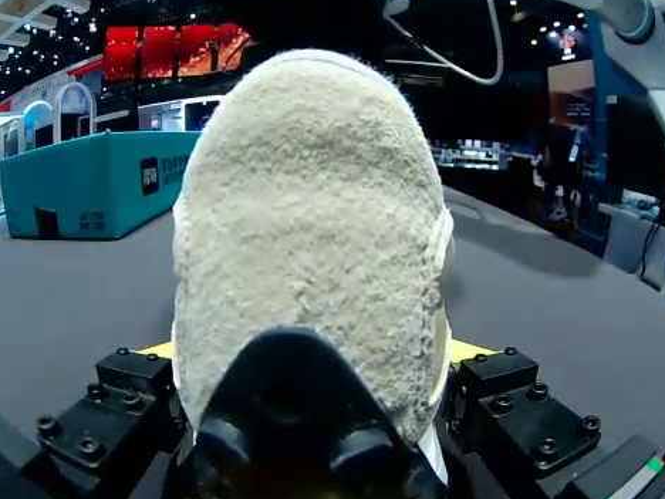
### Tell me which of the point at (151, 141) and the point at (540, 330) is more distant from the lens.
Options: the point at (151, 141) | the point at (540, 330)
the point at (151, 141)

### Distance from camera: which is greater, the point at (195, 81) or the point at (343, 158)?
Options: the point at (195, 81) | the point at (343, 158)
the point at (195, 81)

### What's the distance from my viewpoint to the point at (165, 71)?
Options: 4.063 m | 8.582 m
4.063 m

### Next, the distance between the point at (165, 71) and the point at (547, 381).
Options: 2.902 m | 1.416 m | 5.948 m | 12.191 m
5.948 m

### depth of the point at (147, 171)
Options: 0.080 m | 0.840 m | 0.383 m | 0.174 m
0.383 m

### Less than 0.062 m between the lens and the point at (547, 381)?
Options: Yes | No
No

### Distance between the point at (195, 81) and the point at (540, 330) please
Options: 5.670 m | 3.572 m
5.670 m

